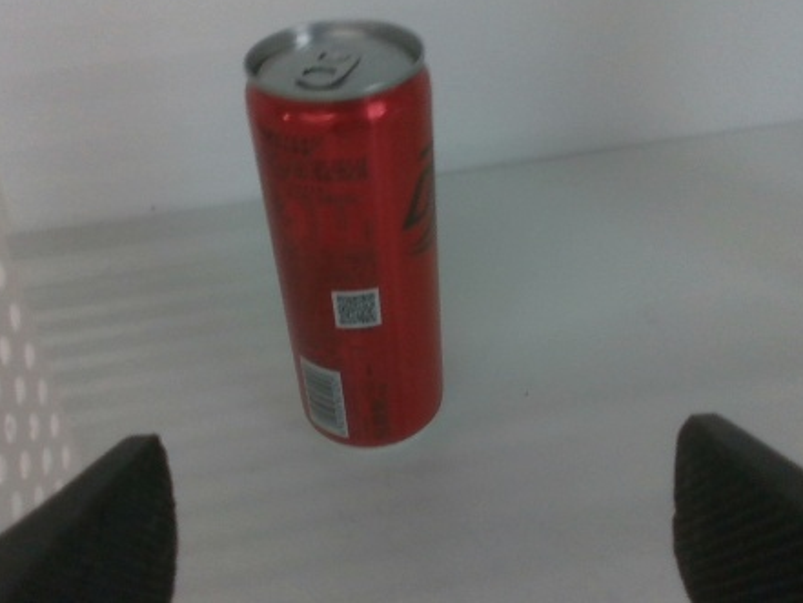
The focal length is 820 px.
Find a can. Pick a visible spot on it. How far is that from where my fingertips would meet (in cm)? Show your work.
Where the fingertips would meet: pixel (430, 490), depth ≈ 11.9 cm
Can: pixel (352, 234), depth ≈ 23.8 cm
Ahead = object depth - fingertip depth = 23.8 - 11.9 = 11.9 cm
Right of the fingertips ≈ -1.9 cm
Down from the fingertips ≈ -4.3 cm
Straight-line distance = sqrt(ahead^2 + right^2 + down^2) = sqrt(11.9^2 + (-1.9)^2 + (-4.3)^2) = 12.8 cm
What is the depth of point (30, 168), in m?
0.445
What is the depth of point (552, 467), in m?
0.303
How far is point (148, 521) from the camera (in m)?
0.108
